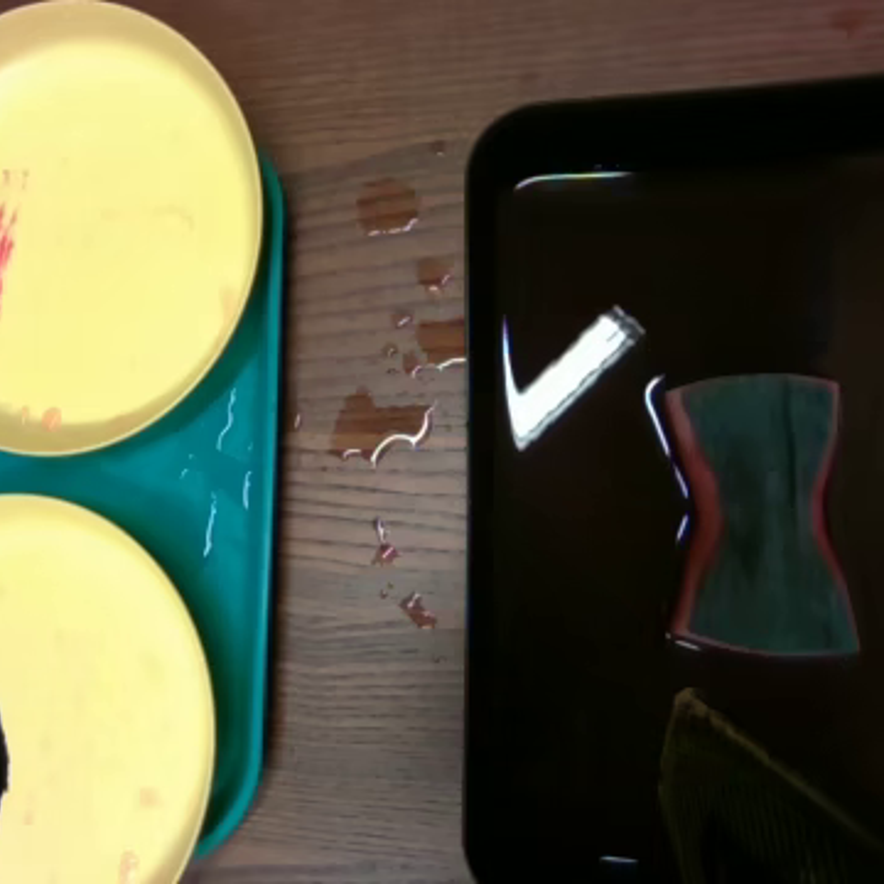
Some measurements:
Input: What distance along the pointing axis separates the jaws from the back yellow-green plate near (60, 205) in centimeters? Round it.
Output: 28 centimeters
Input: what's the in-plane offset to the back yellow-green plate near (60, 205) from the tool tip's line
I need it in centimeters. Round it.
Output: 12 centimeters left, 2 centimeters up
